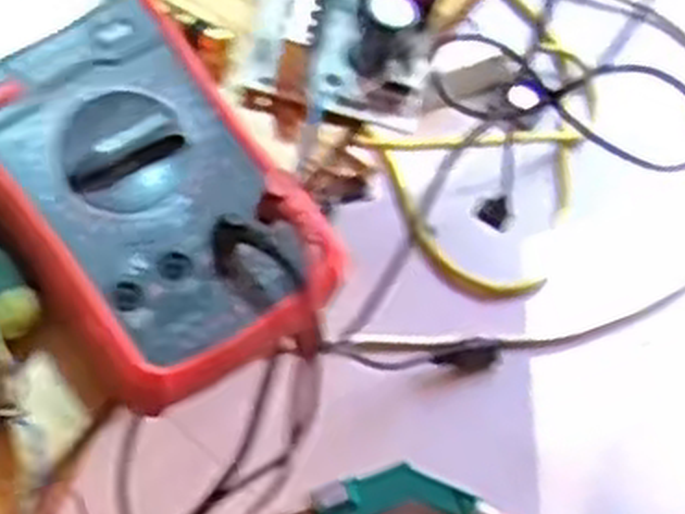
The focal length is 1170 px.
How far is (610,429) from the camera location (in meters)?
0.970

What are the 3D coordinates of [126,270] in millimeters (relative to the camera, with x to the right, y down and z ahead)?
(-68, 4, 366)

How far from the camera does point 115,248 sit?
367mm

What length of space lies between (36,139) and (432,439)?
25.58 inches

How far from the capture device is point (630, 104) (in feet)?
3.649

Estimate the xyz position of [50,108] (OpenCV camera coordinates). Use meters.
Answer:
(-0.096, -0.049, 0.380)

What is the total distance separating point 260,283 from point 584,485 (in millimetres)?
663

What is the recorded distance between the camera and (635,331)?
1010mm

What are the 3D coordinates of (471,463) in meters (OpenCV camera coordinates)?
(0.104, 0.169, 0.985)

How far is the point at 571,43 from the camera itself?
1.150 meters

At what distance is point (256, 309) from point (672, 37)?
858 millimetres

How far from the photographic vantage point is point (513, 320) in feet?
3.407

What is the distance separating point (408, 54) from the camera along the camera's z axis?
459 mm

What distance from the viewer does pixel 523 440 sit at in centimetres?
99.8

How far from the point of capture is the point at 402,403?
96.1cm
